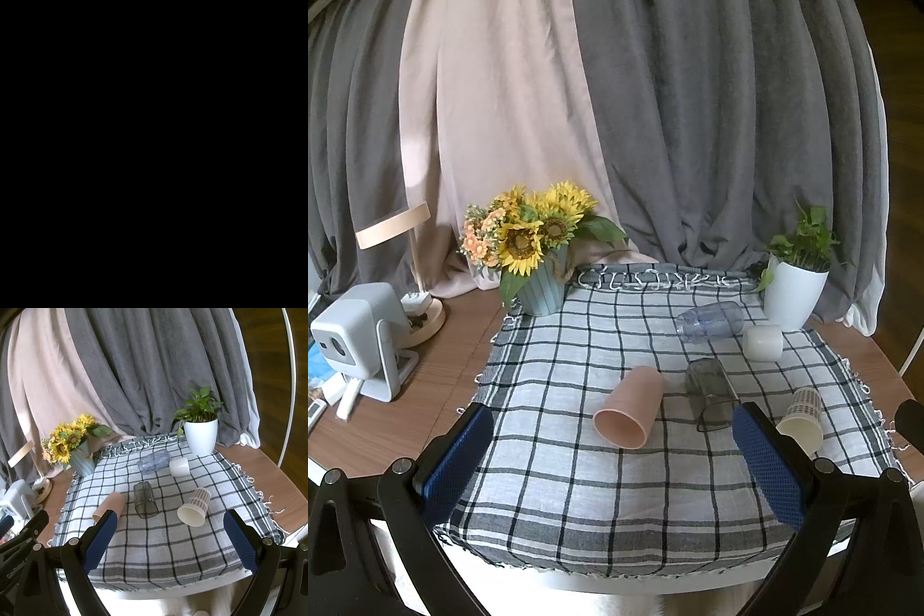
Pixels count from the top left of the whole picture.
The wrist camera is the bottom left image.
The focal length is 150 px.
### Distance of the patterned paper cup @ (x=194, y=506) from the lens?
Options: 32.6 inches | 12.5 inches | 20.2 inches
12.5 inches

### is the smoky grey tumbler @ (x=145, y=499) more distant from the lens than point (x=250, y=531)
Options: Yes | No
Yes

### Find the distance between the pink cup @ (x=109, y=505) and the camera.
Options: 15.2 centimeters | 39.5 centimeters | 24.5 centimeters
39.5 centimeters

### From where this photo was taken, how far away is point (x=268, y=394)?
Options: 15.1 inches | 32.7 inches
15.1 inches

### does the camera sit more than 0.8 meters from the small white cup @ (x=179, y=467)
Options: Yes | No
No

